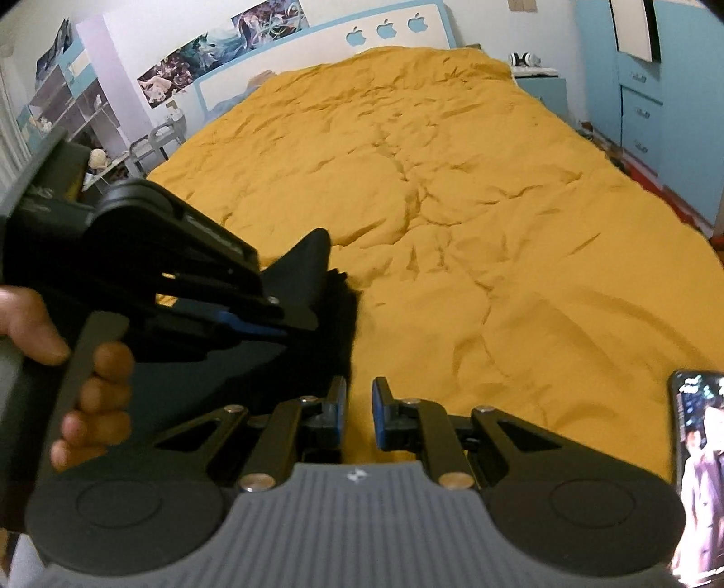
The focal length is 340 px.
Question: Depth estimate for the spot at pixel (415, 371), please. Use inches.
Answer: 8.3 in

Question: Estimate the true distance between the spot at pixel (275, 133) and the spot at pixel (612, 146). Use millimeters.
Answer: 1739 mm

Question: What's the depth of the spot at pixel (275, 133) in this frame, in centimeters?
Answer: 105.9 cm

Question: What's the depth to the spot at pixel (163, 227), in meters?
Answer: 0.117 m

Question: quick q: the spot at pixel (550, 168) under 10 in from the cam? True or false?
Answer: false

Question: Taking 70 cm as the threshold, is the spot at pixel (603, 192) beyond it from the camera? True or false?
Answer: false

